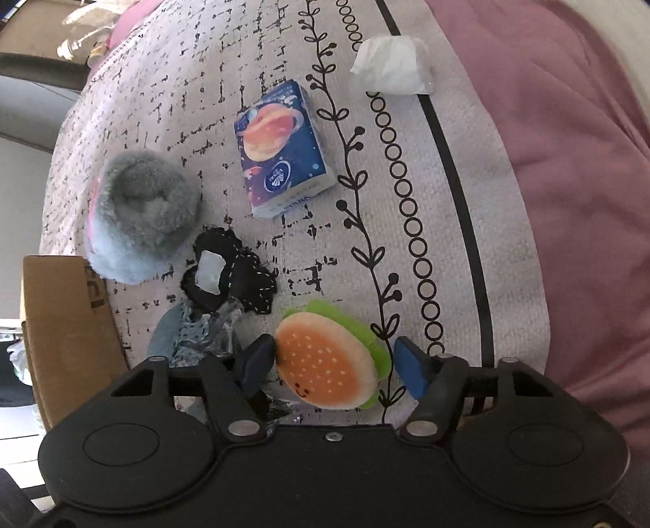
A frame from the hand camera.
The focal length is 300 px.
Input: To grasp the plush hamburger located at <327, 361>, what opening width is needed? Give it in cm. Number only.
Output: 5.0
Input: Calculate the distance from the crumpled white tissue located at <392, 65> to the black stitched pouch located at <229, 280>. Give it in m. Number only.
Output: 0.151
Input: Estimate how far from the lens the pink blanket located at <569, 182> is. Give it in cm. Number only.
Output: 10.6
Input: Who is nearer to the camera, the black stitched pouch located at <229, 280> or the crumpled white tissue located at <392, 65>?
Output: crumpled white tissue
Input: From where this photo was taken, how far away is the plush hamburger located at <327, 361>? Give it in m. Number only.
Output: 0.117
